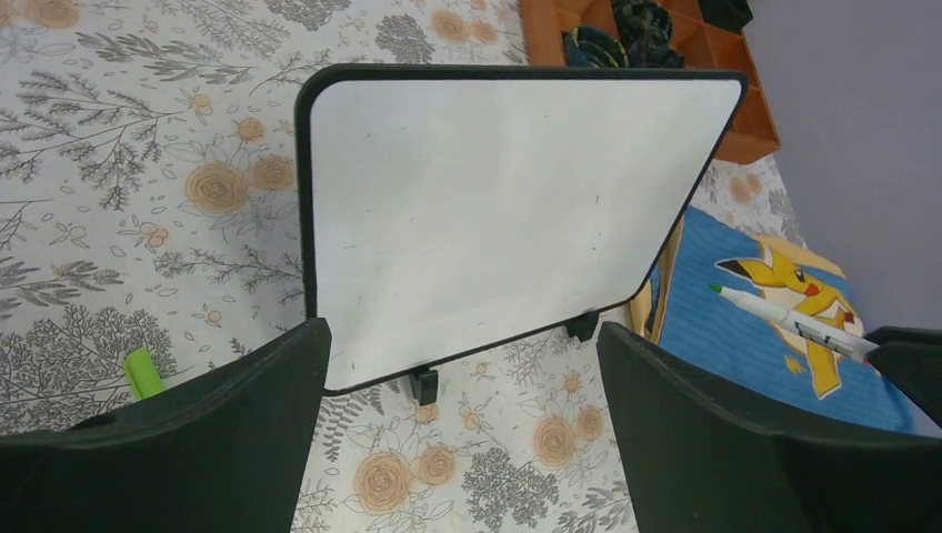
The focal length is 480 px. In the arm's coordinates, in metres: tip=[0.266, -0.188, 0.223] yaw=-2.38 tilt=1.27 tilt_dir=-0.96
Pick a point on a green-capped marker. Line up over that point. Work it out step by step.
Green-capped marker: pixel (139, 363)
Where the gripper would land: (342, 393)
Offset right in the picture: about -0.118 m
Offset up in the picture: about 0.013 m
Picture right, in the arm's axes = (cos(yaw), sin(yaw)) = (cos(-2.38), sin(-2.38)) = (-0.724, -0.690)
Picture up, in the arm's axes = (-sin(yaw), cos(yaw)) = (0.690, -0.724)
Move = offset right * picture right + offset up * picture up = -0.118 * (-0.724, -0.690) + 0.013 * (0.690, -0.724) = (0.094, 0.072) m
Target = tip + move = (0.266, -0.188) + (0.094, 0.072) = (0.360, -0.116) m
Length of the move = sqrt(0.094^2 + 0.072^2) = 0.118 m
Lined up before moving (within 0.02 m)? 0.118 >= 0.02, so no
